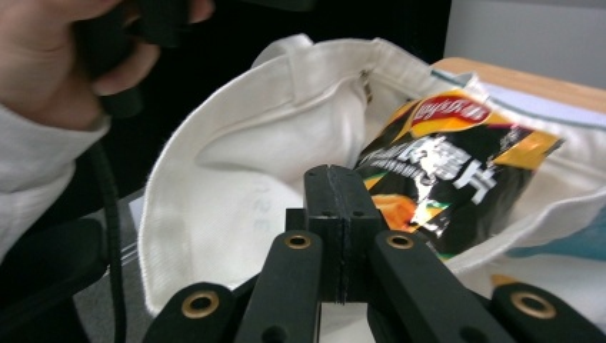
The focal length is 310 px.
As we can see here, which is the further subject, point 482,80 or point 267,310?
point 482,80

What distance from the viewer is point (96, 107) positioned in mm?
186

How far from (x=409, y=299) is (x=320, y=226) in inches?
1.17

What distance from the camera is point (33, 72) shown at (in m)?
0.142

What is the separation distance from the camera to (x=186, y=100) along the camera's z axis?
1241mm

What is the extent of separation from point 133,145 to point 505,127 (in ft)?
4.328

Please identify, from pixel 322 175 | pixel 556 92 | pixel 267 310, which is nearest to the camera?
pixel 267 310

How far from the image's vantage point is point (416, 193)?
176mm

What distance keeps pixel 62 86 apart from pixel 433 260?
0.625 ft

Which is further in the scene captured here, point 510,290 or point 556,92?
point 556,92

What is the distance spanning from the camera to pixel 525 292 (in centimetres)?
5.7

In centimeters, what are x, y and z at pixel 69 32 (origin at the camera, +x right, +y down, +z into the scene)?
(-10.3, -6.1, 13.6)

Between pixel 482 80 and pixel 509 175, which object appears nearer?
pixel 509 175

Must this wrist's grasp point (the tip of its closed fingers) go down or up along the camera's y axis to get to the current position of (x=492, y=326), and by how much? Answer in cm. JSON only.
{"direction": "down", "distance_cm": 1.8}

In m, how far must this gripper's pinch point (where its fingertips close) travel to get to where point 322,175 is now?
0.008

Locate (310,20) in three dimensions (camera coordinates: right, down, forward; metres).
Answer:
(0.036, -0.642, 1.320)

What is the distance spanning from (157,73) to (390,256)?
1249mm

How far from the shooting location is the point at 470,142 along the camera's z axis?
0.598ft

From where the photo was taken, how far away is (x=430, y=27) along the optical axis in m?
1.381

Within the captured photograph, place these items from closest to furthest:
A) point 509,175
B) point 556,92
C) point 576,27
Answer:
1. point 509,175
2. point 556,92
3. point 576,27

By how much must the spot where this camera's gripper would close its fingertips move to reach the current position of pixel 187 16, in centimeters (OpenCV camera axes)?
(-6.8, -8.6, 4.6)

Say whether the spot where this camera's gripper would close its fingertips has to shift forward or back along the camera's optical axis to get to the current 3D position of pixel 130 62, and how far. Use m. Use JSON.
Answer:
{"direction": "forward", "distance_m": 0.055}

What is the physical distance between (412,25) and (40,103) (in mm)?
1520

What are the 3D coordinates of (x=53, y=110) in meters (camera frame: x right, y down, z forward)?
(-0.136, -0.033, 0.169)

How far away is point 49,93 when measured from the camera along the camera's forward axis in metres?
0.157

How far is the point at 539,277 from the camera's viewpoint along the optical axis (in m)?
0.208

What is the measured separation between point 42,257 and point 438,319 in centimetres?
36.3
